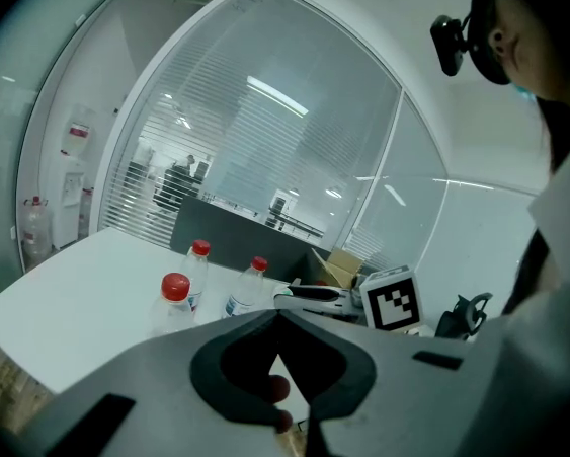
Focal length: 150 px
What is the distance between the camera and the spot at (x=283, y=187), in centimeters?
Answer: 72.7 cm.
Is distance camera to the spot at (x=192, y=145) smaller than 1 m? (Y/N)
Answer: Y.
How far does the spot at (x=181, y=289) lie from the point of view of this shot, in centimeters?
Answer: 13.8 cm.
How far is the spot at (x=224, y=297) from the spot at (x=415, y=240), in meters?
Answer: 1.701 m.
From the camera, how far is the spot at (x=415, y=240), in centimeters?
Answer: 126.3 cm.
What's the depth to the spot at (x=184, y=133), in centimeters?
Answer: 50.2 cm.
